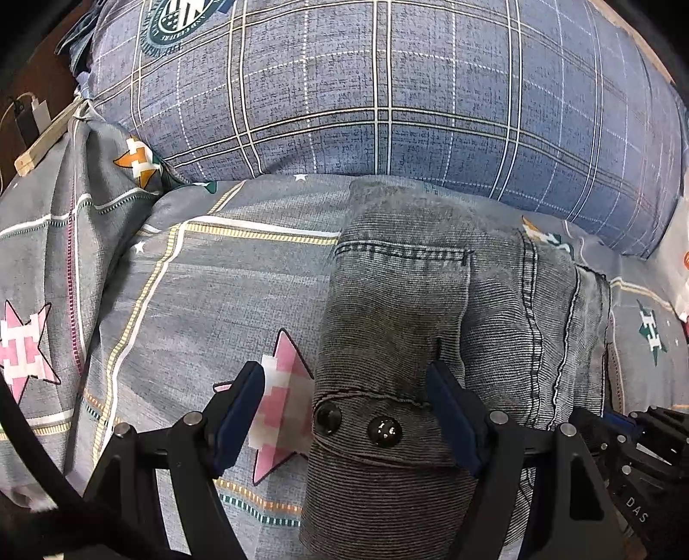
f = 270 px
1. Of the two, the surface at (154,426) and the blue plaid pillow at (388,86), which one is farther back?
The blue plaid pillow at (388,86), I'd say.
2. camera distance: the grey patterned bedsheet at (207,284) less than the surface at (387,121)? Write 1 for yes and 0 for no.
1
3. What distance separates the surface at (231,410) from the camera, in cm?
Roughly 7.6 centimeters from the viewpoint.
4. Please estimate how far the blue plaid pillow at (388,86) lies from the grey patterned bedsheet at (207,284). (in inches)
Looks like 10.4 inches.
